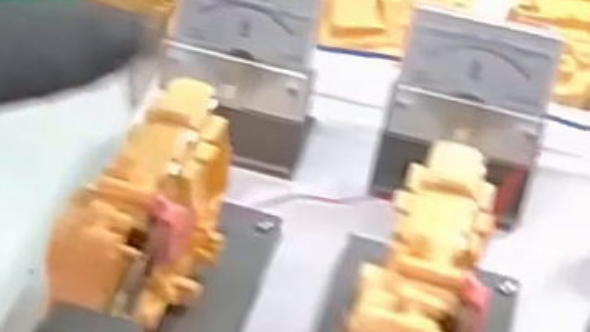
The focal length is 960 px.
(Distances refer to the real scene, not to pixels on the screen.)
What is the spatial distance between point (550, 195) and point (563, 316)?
6.2 centimetres

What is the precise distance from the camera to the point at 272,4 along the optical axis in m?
0.391

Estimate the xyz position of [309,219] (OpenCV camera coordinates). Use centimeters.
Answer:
(0.6, 2.2, 39.6)

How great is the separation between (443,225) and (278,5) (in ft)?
0.433

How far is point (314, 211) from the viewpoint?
39.8 centimetres

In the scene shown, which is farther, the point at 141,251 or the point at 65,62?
the point at 141,251

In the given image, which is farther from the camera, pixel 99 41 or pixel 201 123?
pixel 201 123

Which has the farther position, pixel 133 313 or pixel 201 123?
pixel 201 123

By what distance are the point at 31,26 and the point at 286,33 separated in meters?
0.190

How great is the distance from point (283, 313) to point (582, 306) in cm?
11.8

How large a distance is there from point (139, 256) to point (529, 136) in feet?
0.558

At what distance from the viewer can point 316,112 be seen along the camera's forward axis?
44.5cm

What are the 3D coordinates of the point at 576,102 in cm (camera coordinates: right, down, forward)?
(15.8, -3.6, 54.1)

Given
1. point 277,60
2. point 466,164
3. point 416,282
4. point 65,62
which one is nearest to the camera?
point 65,62

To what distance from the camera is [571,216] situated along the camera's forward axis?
414 millimetres

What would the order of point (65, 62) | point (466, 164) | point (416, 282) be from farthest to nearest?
point (466, 164) → point (416, 282) → point (65, 62)

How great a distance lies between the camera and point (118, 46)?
23.5 centimetres

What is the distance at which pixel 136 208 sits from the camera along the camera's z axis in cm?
29.9

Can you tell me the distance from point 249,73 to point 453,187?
0.121 metres

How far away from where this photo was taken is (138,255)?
298mm

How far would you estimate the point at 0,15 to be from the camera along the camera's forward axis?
8.07 inches

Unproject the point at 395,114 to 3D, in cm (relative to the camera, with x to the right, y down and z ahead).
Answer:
(4.1, -2.1, 39.0)

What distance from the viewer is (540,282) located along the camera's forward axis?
392 millimetres
